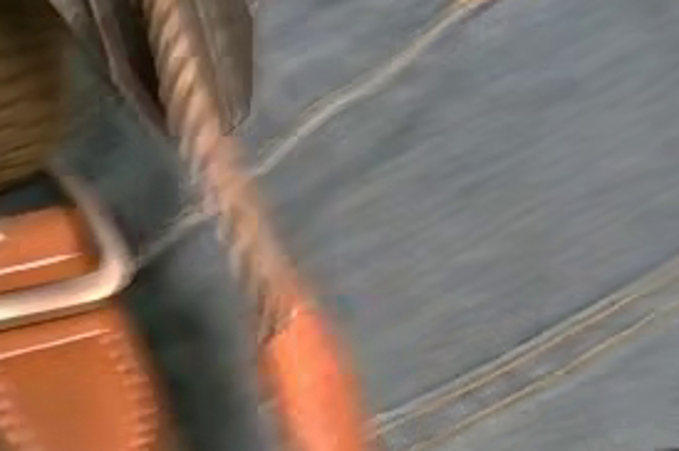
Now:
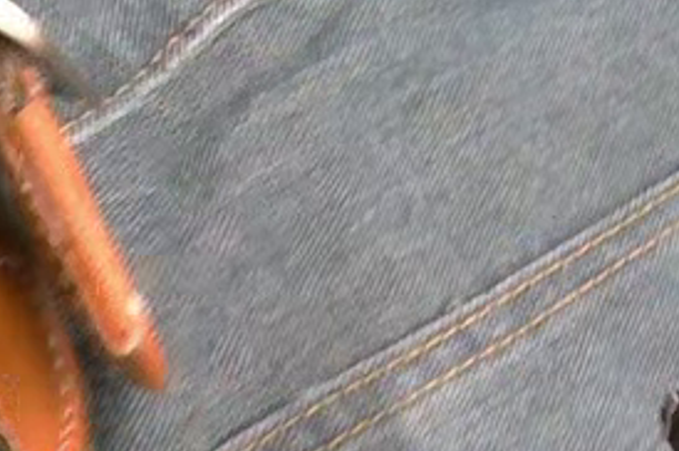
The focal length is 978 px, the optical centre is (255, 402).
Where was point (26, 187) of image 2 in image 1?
moved
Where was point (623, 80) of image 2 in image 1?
[665, 159]
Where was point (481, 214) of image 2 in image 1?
[533, 275]
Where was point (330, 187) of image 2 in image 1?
[405, 254]
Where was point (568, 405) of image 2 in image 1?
[600, 433]
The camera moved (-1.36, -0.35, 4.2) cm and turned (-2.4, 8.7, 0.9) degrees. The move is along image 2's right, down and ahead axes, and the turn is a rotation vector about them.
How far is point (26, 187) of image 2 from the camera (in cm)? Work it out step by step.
Same point in image 1: it moved, so can't triangulate
Depth by eye ≈ 10.6 cm
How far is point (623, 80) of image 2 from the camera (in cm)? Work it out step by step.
Same point in image 1: (665, 159)
Lens distortion: small
With the camera's turn undone = (665, 159) rotated by (2.4, -8.7, -0.9) degrees = (499, 123)
Disparity in x = 499 - 623 = -124 px
Pixels from centre = 499 - 255 = 244 px
Depth = (focal length × move right - pixels from centre × move ahead) / disparity = (978 × (-1.36) - 244 × 4.2) / (-124) = (-1330.08 - 1024.8) / (-124) = -2354.88 / (-124) = 19.0 cm
